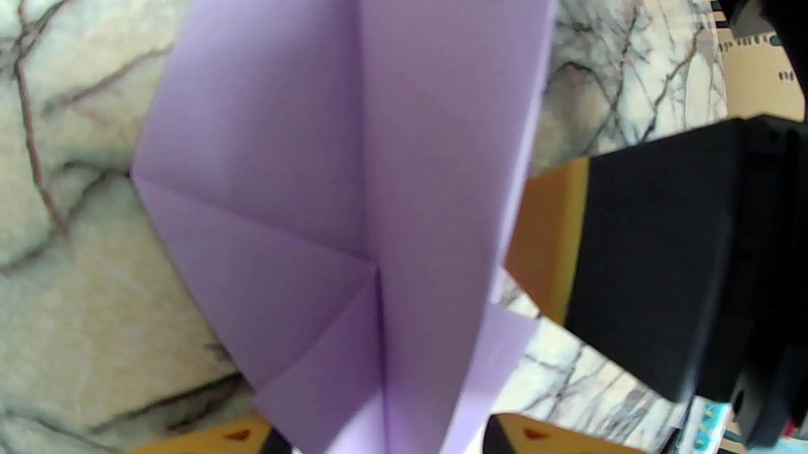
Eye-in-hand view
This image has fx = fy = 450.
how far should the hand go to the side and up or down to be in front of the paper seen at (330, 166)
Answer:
left 0.006 meters, then up 0.048 meters
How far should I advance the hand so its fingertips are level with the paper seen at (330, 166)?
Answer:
approximately 0.028 meters
